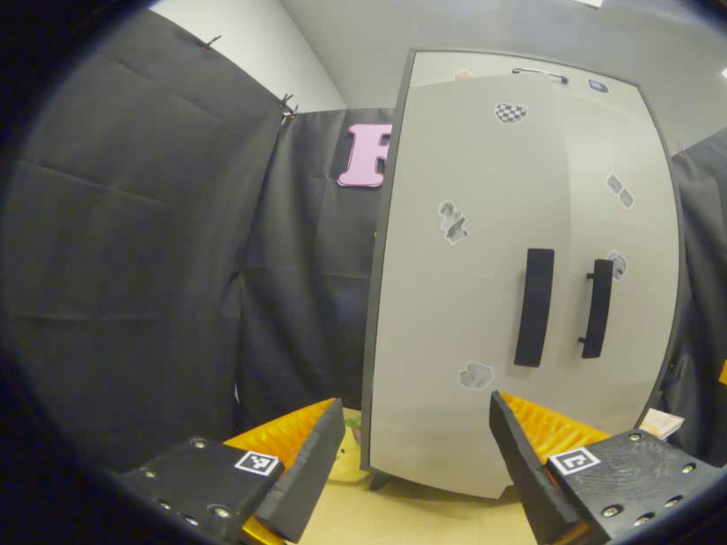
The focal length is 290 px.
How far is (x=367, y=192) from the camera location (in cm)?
108.7

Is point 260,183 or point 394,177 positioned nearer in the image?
point 394,177

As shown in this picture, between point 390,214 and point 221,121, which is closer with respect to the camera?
point 390,214

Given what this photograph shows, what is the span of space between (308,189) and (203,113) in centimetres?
61.6

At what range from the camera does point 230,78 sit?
0.849 m

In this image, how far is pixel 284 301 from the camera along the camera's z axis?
1105 millimetres

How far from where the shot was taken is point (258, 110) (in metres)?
1.084

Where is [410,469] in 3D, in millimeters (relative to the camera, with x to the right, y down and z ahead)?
(64, 435, 411)

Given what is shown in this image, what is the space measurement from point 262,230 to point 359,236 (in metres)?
0.435

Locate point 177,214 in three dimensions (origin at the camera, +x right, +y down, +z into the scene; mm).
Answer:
(-667, -214, 808)

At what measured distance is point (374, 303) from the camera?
1.562 ft

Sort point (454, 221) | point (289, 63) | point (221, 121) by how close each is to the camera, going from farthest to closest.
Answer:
point (289, 63) → point (221, 121) → point (454, 221)

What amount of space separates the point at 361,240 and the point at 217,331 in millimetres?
712

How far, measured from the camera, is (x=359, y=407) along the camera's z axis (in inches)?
41.75

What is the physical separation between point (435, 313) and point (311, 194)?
3.052 feet

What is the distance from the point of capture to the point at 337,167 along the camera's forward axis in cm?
113.7

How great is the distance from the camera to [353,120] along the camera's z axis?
114.6 centimetres

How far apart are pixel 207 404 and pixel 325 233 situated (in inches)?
36.83

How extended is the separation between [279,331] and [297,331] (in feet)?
0.254

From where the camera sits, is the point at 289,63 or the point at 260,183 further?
the point at 289,63

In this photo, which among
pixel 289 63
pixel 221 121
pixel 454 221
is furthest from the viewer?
pixel 289 63

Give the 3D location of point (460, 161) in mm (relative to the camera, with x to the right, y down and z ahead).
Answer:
(145, -197, 386)

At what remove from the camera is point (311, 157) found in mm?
1168
